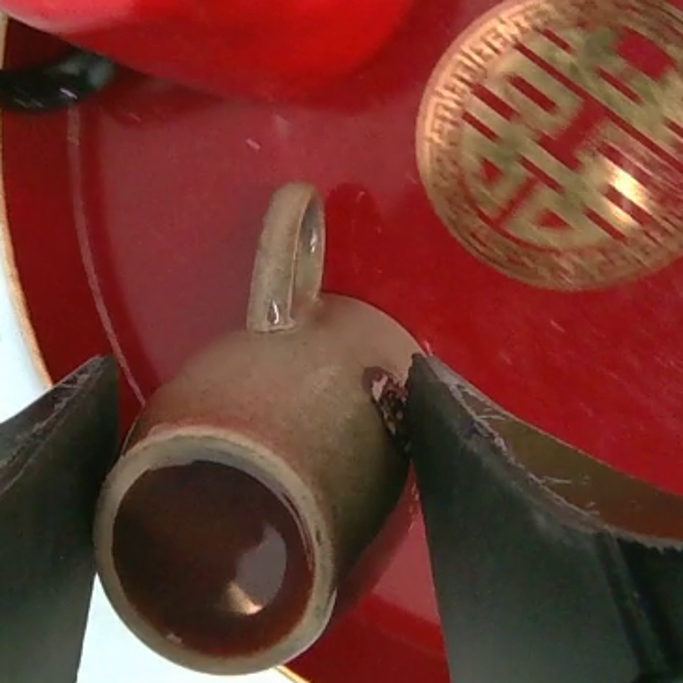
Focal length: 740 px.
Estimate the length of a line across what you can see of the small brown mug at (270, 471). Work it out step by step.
Actual size ≈ 7.9 cm
Endpoints: (159, 654), (371, 307)
Size in pixels = √((371 − 159)² + (654 − 307)²) = 407 px
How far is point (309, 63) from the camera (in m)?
0.17
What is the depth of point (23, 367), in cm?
24.4
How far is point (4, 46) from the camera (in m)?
0.19
